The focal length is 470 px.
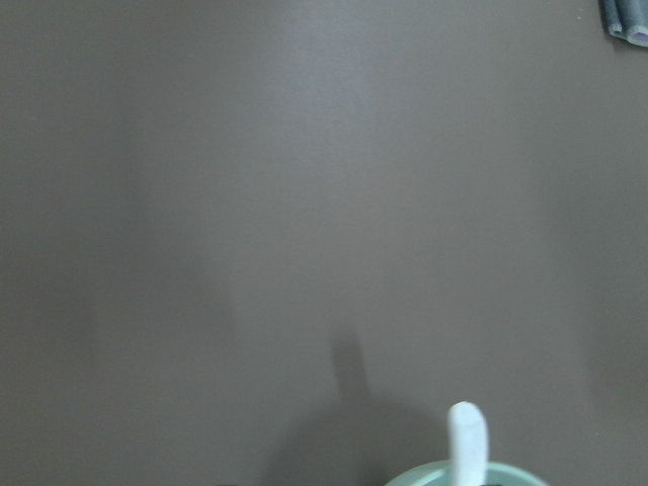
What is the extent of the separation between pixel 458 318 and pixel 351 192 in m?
0.103

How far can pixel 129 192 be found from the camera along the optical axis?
0.835 feet

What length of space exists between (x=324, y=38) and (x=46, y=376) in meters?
0.250

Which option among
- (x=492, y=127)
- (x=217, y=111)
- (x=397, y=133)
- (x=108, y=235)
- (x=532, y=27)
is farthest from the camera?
(x=532, y=27)

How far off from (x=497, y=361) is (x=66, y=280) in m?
0.255

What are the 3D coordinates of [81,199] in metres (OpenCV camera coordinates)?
(-0.128, -0.024, 0.247)

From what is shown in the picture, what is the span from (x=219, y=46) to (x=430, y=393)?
0.801 feet

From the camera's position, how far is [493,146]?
0.324 metres

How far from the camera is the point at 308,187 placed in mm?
283

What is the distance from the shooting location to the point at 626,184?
352mm

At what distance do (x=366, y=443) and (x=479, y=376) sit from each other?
0.275 feet

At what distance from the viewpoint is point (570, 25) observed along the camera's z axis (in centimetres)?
36.2

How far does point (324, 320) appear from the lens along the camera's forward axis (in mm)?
273

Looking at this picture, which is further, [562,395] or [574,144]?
[574,144]

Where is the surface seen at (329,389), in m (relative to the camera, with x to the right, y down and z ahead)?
(0.003, 0.082, 0.268)

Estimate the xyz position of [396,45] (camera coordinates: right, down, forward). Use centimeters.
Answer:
(4.8, -13.5, 31.5)

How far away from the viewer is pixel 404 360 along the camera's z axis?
0.282m

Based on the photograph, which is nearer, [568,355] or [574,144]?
[568,355]

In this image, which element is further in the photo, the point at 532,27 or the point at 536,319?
the point at 532,27

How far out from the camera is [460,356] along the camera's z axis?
0.960 ft

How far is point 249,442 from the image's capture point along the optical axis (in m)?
0.251

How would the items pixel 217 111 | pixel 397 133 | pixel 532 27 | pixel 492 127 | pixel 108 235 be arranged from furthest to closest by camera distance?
1. pixel 532 27
2. pixel 492 127
3. pixel 397 133
4. pixel 217 111
5. pixel 108 235

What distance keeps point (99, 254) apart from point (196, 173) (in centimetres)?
6.7
